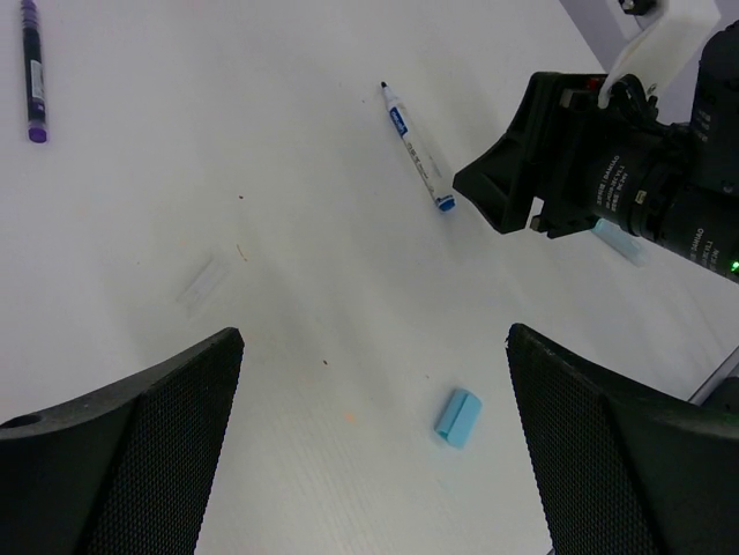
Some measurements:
Which way should the camera pan to bring the dark navy pen located at (31, 39) to the centre of the view, left or right?
left
Counting pixel columns from the left edge, does the dark navy pen located at (31, 39) come after the middle column?
no
In a y-up frame laid over the photo, is the y component of the offset vector from the blue-and-white pen located at (440, 190) toward the dark navy pen located at (31, 39) positive or negative?
positive
